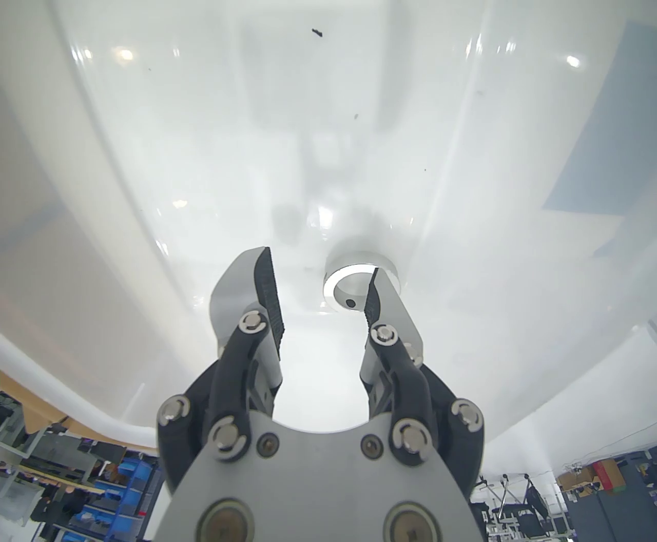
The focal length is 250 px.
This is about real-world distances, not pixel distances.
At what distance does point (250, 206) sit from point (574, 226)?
188 mm

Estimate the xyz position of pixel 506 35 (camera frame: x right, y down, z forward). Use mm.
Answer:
(72, -92, 84)

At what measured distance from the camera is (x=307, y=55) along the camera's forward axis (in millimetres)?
95

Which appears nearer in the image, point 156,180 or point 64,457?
point 156,180

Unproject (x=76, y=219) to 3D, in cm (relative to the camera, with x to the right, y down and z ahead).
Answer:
(-16.3, -3.7, 15.5)

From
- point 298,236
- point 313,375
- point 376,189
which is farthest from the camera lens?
point 313,375

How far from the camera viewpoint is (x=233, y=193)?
0.447 ft

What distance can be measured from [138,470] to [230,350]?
5.520 meters

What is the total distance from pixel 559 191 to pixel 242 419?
17.7cm

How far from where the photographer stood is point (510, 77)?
0.305ft

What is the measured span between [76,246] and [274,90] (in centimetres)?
16.8

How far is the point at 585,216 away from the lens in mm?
128

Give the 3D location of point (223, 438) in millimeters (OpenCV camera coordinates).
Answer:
(-23, 40, 58)

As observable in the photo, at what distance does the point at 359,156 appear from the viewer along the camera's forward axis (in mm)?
119

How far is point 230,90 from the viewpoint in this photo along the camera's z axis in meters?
0.104

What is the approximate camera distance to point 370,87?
0.101m

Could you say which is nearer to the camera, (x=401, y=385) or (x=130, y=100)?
(x=401, y=385)

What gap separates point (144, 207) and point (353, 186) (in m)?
0.126

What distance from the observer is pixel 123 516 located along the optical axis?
3530 mm

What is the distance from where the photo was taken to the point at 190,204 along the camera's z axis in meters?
0.143

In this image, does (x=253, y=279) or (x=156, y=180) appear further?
(x=156, y=180)

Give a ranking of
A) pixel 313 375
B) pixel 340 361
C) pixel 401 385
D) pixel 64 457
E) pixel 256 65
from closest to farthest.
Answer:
pixel 401 385 < pixel 256 65 < pixel 340 361 < pixel 313 375 < pixel 64 457
